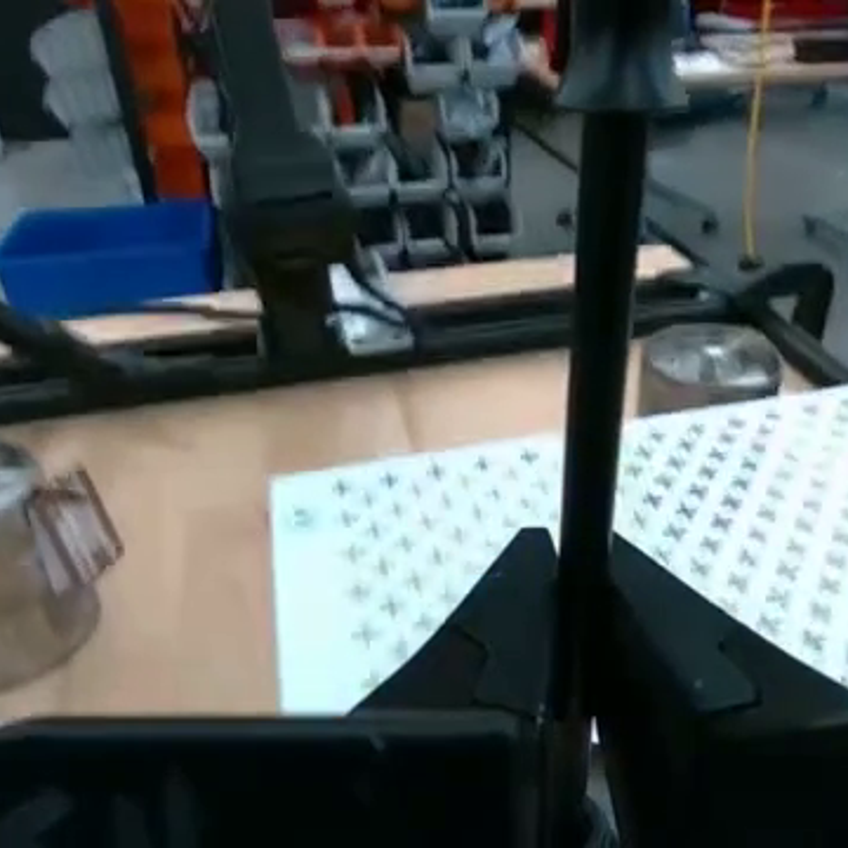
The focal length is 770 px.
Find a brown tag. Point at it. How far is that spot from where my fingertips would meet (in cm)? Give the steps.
Where the fingertips would meet: at (560, 557), depth: about 10.9 cm
Brown tag: at (76, 540), depth: about 34.9 cm
Forward = object depth - fingertip depth = 34.9 - 10.9 = 24.0 cm
Right of the fingertips: about -19.9 cm
Down from the fingertips: about 3.4 cm
Distance = sqrt(forward^2 + right^2 + down^2) = sqrt(24.0^2 + (-19.9)^2 + 3.4^2) = 31.4 cm
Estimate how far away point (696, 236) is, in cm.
312.4
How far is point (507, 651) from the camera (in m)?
0.069
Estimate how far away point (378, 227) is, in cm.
217.7
